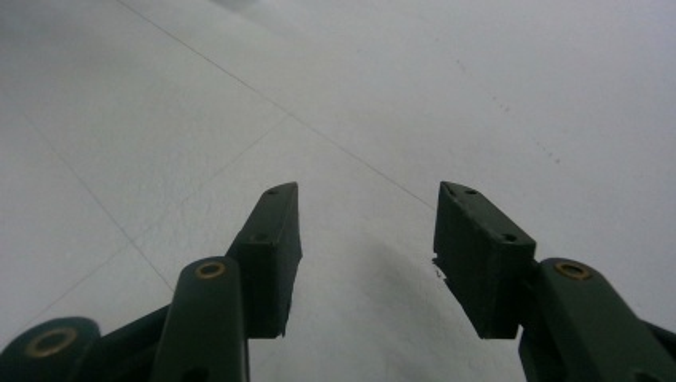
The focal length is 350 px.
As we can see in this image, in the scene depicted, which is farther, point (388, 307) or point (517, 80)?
point (517, 80)

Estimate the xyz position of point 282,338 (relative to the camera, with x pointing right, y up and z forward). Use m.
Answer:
(-0.019, -0.052, 0.121)

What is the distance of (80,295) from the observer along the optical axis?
0.132m

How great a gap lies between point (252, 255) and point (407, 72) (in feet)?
0.499

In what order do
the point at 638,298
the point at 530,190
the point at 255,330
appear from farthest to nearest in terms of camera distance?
the point at 530,190 → the point at 638,298 → the point at 255,330

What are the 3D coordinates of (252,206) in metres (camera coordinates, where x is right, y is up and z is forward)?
(-0.036, -0.007, 0.148)

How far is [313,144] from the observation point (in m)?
0.166

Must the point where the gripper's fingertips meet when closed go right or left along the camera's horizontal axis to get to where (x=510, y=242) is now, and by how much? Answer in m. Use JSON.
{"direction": "right", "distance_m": 0.025}

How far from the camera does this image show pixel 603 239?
13.5 cm

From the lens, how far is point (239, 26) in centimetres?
21.9

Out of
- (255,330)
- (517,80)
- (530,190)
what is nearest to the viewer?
(255,330)

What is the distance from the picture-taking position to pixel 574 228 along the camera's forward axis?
5.45 inches

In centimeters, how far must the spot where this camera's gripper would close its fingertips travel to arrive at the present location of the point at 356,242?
3.0

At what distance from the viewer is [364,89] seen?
18.4cm

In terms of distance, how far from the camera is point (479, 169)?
15.5cm

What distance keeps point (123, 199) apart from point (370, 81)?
0.439ft

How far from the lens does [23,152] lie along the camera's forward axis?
0.172 meters

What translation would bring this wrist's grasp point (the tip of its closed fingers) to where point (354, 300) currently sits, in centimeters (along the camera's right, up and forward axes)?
(-0.2, -3.4, 1.5)

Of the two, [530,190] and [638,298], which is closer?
[638,298]

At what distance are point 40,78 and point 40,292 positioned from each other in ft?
0.454

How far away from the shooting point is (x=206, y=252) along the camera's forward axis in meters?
0.139

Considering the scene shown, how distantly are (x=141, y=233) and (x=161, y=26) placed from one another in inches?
5.94

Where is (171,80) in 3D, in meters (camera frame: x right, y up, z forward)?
(-0.094, 0.062, 0.195)

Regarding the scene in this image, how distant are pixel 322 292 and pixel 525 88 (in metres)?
0.146

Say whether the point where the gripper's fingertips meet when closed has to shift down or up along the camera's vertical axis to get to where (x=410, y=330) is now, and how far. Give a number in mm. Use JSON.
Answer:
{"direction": "down", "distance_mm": 43}

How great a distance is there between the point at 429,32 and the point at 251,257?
0.616 ft
